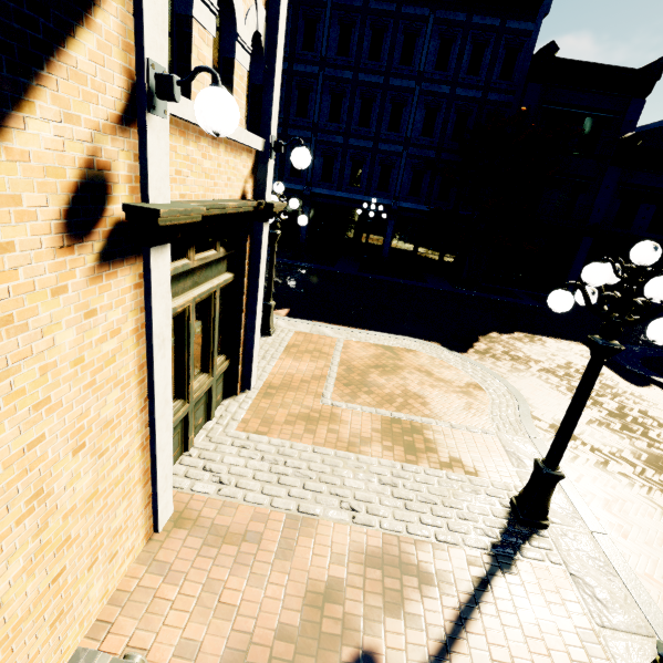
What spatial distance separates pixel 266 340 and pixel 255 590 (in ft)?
19.3

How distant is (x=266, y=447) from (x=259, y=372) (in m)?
2.27

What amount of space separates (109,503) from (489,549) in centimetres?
412

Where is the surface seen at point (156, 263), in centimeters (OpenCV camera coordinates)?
(-142, -55, 291)

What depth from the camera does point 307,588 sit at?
361 centimetres

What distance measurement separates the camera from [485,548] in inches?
168

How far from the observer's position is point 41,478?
2260 mm

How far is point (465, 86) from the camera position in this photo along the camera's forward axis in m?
17.4

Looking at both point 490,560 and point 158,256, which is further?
point 490,560

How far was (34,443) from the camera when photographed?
84.9 inches

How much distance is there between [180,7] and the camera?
298 centimetres

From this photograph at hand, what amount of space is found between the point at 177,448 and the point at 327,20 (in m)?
21.0

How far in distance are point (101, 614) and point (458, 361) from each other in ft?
28.4

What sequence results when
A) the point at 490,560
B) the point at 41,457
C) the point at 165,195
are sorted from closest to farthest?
the point at 41,457, the point at 165,195, the point at 490,560

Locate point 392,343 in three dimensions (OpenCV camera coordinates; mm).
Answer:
(1761, 345, 10115)

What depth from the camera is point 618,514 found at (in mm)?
5281

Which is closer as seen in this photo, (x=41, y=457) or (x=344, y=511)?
(x=41, y=457)

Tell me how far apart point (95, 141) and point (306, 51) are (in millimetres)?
20390

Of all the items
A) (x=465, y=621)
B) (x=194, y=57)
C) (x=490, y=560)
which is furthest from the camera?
(x=490, y=560)

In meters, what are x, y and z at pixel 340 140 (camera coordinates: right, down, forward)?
(0.51, -10.39, 18.95)

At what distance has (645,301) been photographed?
3.65 meters

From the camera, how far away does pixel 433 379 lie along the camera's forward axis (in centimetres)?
834

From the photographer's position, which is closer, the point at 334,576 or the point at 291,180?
the point at 334,576
